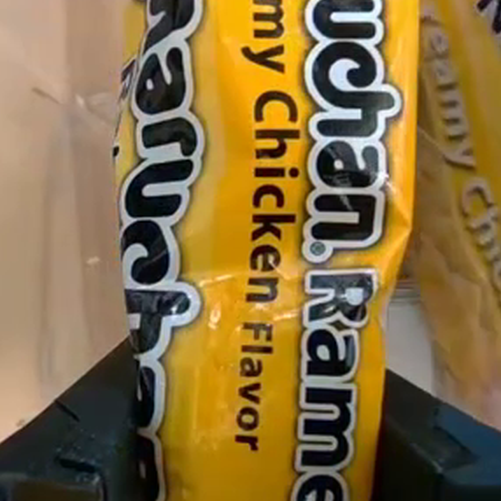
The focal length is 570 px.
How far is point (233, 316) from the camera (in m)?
0.073
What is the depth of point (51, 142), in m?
0.253
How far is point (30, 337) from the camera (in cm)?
24.8
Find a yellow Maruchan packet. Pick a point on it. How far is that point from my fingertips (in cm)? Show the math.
Where the fingertips would meet: at (245, 366), depth ≈ 10.9 cm
Yellow Maruchan packet: at (265, 148), depth ≈ 7.2 cm
Forward = object depth − fingertip depth = 7.2 − 10.9 = -3.7 cm
Right of the fingertips ≈ -0.1 cm
Down from the fingertips ≈ -3.4 cm
Distance = √(forward² + right² + down²) = √((-3.7)² + (-0.1)² + (-3.4)²) = 5.0 cm
